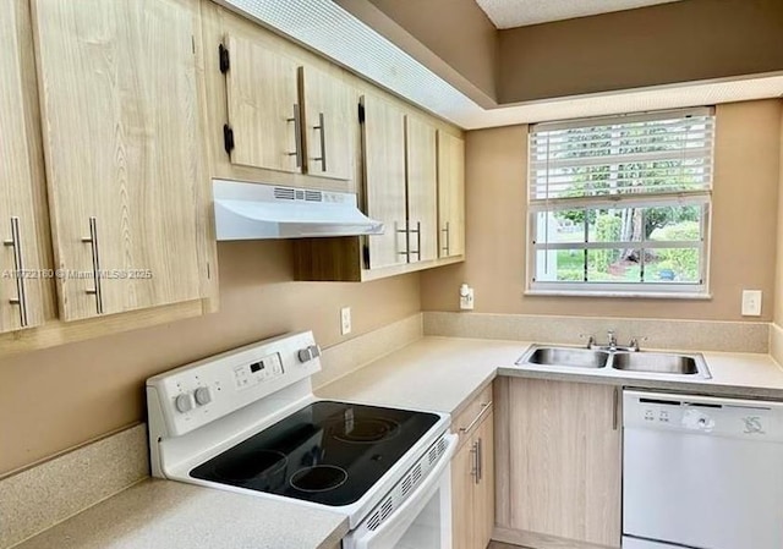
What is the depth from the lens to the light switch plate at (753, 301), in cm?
268.0
